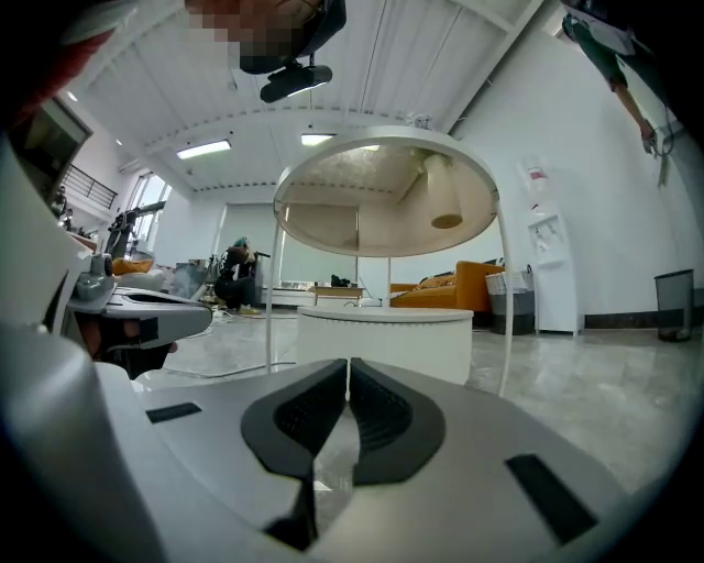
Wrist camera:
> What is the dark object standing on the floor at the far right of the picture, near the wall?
A waste bin.
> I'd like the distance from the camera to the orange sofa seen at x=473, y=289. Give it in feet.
3.6
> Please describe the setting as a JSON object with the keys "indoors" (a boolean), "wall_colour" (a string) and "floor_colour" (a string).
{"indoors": true, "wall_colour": "white", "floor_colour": "grey"}
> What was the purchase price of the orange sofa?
The photo cannot show that.
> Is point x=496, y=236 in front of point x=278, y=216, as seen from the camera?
no
